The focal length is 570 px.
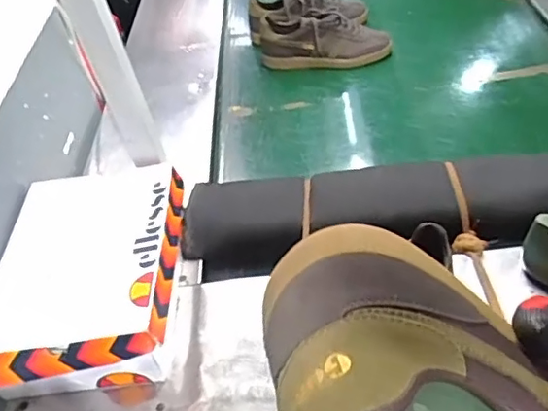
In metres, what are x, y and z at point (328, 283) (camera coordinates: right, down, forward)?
(0.020, 0.028, 0.206)

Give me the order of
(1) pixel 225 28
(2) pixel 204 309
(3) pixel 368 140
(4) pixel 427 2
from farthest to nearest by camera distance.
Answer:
(1) pixel 225 28
(4) pixel 427 2
(3) pixel 368 140
(2) pixel 204 309

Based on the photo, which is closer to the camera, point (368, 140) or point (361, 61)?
point (368, 140)

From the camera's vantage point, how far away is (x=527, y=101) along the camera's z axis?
1088mm

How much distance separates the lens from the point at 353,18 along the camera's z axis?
129.6 cm

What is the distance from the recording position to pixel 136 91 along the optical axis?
2.676 ft

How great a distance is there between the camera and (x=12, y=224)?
0.86 m

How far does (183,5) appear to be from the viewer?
185.2cm

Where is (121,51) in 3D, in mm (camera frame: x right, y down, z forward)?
(-202, -206, 769)

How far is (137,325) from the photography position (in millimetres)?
680

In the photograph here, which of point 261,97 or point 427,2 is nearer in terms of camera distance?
point 261,97

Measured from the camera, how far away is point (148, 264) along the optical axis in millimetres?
742

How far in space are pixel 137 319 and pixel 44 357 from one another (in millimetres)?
113

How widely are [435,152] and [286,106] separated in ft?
1.10

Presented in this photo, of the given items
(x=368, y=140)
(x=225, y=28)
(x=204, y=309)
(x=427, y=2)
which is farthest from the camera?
(x=225, y=28)

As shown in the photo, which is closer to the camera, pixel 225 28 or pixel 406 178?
pixel 406 178

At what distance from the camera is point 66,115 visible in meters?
1.05

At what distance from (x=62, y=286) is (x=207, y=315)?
0.20 m

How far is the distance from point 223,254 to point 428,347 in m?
0.73

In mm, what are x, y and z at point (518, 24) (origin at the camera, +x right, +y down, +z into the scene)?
(565, -418, 1264)

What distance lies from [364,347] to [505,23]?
4.310 feet

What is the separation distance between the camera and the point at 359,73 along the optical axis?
1.26m

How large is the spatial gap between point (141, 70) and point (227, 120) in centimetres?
23.0
